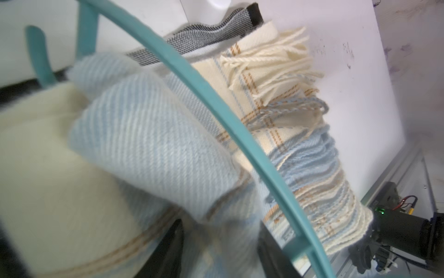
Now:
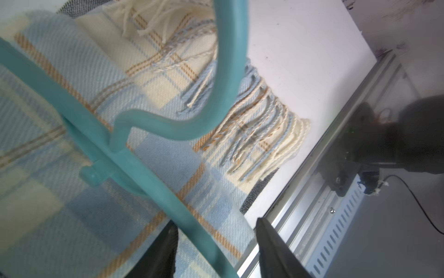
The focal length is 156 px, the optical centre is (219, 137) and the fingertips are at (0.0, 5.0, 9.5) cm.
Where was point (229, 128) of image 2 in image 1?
[300, 204]
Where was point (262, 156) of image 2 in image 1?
[324, 238]
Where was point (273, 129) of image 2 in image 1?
[341, 216]
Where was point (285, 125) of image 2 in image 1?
[352, 214]
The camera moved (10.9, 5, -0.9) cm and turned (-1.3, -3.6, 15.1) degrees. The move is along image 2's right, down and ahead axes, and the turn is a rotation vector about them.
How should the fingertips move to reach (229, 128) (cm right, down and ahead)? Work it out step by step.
In image 1: (300, 204)
Lens distortion: small
With the camera's turn undone = (300, 204) rotated by (1.3, 3.6, -15.1) degrees = (327, 177)
Disparity in x = 327 - 229 = 98 px
Pixels from centre = 327 - 219 = 108 px
Depth = (focal length × move right - pixels from centre × move ahead) / disparity = (156 × 10.9 - 108 × (-0.9)) / 98 = (1700.4 - (-97.2)) / 98 = 1797.6 / 98 = 18.3 cm
Right of the camera ≈ 1.2 cm
Down from the camera ≈ -0.9 cm
From the fingertips = (right, down, depth) - fingertips = (1.2, -0.9, 18.3) - (0.0, 5.0, 9.5) = (1.2, -5.9, 8.8) cm
Between the fingers? no
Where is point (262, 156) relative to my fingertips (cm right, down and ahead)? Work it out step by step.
In image 1: (324, 238)
Lens distortion: small
With the camera's turn undone = (324, 238) rotated by (1.3, 3.6, -15.1) degrees = (361, 205)
Disparity in x = 361 - 262 = 99 px
Pixels from centre = 361 - 219 = 142 px
Depth = (focal length × move right - pixels from centre × move ahead) / disparity = (156 × 10.9 - 142 × (-0.9)) / 99 = (1700.4 - (-127.8)) / 99 = 1828.2 / 99 = 18.5 cm
Right of the camera ≈ 5.2 cm
Down from the camera ≈ 2.1 cm
From the fingertips = (right, down, depth) - fingertips = (5.2, 2.1, 18.5) - (0.0, 5.0, 9.5) = (5.2, -2.9, 9.0) cm
Between the fingers? no
